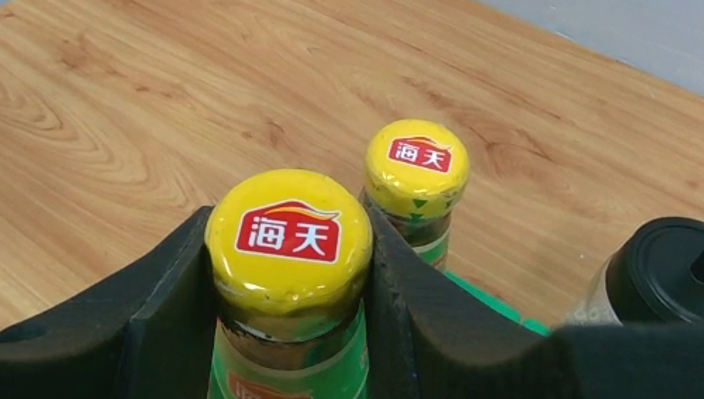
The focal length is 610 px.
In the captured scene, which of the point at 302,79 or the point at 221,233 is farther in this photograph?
the point at 302,79

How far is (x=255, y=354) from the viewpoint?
4.89 inches

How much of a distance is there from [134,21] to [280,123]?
0.574ft

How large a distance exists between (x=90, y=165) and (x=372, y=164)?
0.29 metres

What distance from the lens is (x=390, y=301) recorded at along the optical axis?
0.09 meters

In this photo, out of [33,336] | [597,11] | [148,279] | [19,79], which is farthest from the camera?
[597,11]

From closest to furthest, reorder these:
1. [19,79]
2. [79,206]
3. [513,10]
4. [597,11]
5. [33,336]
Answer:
[33,336] → [79,206] → [19,79] → [597,11] → [513,10]

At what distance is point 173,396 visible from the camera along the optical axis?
98mm

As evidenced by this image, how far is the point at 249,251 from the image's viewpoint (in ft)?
0.37

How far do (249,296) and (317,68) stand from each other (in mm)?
396

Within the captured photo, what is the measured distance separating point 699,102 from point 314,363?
478 millimetres

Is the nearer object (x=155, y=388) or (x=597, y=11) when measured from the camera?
(x=155, y=388)

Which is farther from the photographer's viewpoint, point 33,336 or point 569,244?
point 569,244

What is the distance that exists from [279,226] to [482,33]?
0.46 m

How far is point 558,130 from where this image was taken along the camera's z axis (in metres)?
0.47

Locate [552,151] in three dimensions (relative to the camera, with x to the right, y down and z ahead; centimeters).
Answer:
(14.7, -3.6, 45.3)

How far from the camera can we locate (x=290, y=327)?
0.12 meters

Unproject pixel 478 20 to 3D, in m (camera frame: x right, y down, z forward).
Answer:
(0.112, -0.159, 0.535)

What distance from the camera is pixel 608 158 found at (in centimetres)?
45.4

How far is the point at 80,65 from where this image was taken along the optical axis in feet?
1.54

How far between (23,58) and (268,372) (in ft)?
1.47

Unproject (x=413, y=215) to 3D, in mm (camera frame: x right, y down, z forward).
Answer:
(19, 4, 190)

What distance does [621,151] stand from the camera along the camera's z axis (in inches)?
18.04
